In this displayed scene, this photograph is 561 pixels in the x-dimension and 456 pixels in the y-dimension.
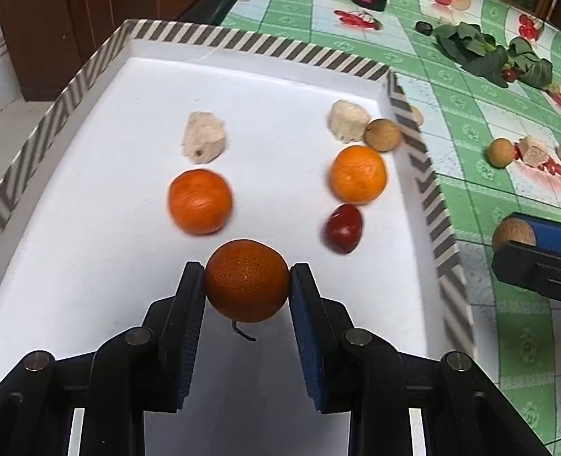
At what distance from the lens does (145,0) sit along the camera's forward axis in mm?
1055

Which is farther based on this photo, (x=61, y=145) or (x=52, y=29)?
(x=52, y=29)

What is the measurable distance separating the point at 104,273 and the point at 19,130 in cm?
152.1

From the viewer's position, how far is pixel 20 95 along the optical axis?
1249mm

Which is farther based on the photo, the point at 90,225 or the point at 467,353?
the point at 90,225

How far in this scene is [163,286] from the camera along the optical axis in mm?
151

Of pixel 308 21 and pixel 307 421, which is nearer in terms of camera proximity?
pixel 307 421

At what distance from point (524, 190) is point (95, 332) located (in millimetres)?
336

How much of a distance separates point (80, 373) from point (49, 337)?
3.15 inches

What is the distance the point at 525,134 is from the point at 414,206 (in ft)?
0.786

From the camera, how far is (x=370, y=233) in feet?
0.635

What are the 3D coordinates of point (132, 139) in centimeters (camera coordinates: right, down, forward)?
(-9.3, -5.5, 19.4)

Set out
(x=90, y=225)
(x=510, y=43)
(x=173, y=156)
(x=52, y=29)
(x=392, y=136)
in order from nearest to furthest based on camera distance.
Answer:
(x=90, y=225)
(x=173, y=156)
(x=392, y=136)
(x=510, y=43)
(x=52, y=29)

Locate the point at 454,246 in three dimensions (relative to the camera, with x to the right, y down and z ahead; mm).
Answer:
(88, 11, 157)

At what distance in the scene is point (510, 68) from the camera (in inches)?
15.19

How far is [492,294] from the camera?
185mm

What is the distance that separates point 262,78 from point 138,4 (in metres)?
1.245

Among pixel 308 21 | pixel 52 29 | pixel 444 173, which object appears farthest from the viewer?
pixel 52 29

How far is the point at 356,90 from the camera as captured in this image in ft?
0.874

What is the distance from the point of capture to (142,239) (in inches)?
6.35

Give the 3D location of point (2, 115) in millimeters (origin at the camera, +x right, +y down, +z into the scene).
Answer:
(-1338, -514, 1171)

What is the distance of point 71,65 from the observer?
1123 millimetres

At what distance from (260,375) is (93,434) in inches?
3.92
